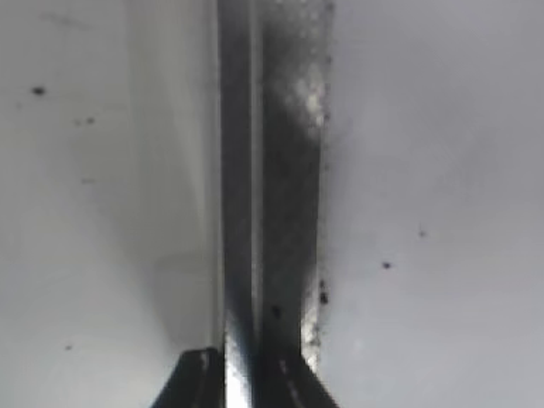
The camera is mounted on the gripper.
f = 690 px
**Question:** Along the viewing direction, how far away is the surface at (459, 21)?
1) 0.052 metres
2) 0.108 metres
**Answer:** 2

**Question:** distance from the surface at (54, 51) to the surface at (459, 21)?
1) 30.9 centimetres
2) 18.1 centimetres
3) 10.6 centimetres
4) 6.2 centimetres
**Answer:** 4

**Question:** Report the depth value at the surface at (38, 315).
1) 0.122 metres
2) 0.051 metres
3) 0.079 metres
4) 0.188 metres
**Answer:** 1

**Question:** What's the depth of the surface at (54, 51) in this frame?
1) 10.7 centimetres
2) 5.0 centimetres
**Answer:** 1

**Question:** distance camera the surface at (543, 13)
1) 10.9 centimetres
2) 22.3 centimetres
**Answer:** 1

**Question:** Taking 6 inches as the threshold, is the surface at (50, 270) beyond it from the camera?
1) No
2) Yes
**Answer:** 1

